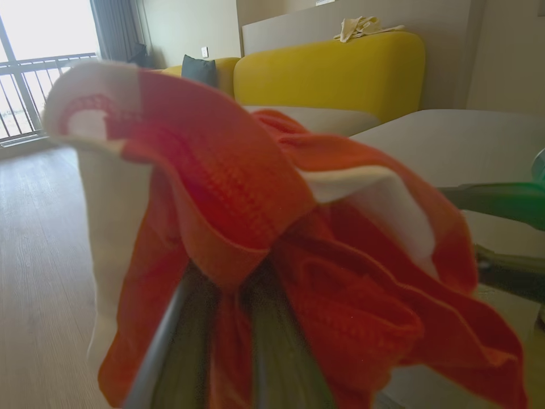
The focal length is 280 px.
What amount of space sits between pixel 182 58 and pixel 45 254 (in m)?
2.264

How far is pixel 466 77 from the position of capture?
4.129ft

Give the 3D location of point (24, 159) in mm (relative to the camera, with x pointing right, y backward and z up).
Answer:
(-2356, -2336, 428)

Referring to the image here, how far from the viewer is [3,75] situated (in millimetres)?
2376

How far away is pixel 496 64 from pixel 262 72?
1109 millimetres

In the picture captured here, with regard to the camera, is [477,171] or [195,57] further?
[195,57]

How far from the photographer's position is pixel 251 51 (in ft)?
6.426

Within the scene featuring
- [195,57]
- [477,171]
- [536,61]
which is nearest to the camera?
[477,171]

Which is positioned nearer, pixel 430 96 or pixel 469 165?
pixel 469 165

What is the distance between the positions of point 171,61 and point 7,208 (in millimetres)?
2060

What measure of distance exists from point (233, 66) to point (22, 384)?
6.111 feet

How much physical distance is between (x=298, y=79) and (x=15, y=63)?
2.993 meters

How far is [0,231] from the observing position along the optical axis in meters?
1.185

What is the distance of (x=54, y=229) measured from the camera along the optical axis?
1187 mm

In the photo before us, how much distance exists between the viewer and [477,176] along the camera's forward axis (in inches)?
21.28

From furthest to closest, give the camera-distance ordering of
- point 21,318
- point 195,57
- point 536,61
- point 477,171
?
1. point 195,57
2. point 536,61
3. point 21,318
4. point 477,171

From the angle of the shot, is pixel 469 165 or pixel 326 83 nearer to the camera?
pixel 469 165

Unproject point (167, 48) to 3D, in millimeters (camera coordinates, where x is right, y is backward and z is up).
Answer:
(-1079, -2696, 1616)

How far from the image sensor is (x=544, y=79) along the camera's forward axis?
115.8cm

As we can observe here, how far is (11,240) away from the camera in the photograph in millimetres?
1108

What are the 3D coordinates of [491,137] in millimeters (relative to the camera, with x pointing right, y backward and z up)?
(548, -743, 168)

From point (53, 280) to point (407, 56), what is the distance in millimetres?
1636

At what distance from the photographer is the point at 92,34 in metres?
2.777
